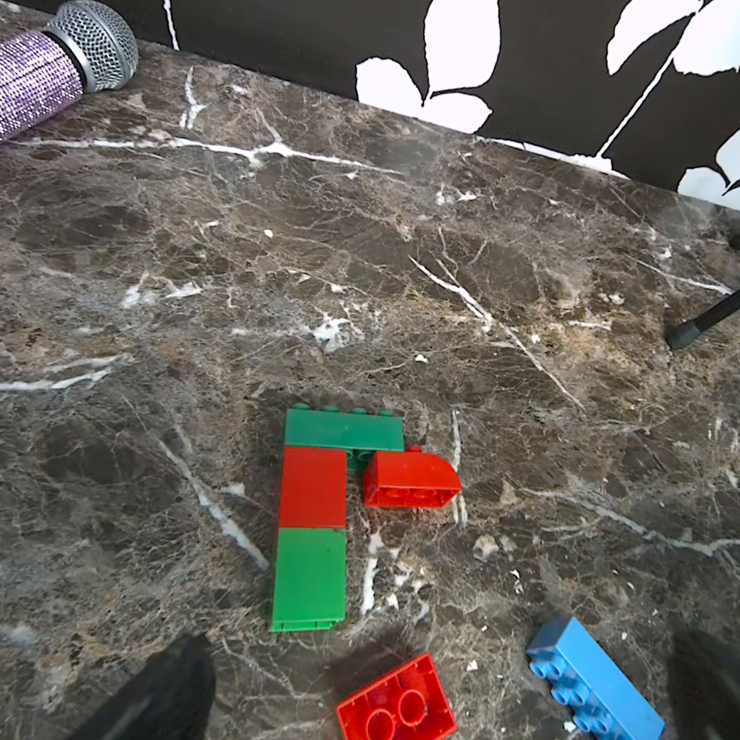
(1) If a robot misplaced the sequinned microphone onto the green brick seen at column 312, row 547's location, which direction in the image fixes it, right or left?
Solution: Left.
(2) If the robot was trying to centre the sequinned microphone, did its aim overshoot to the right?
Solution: Yes.
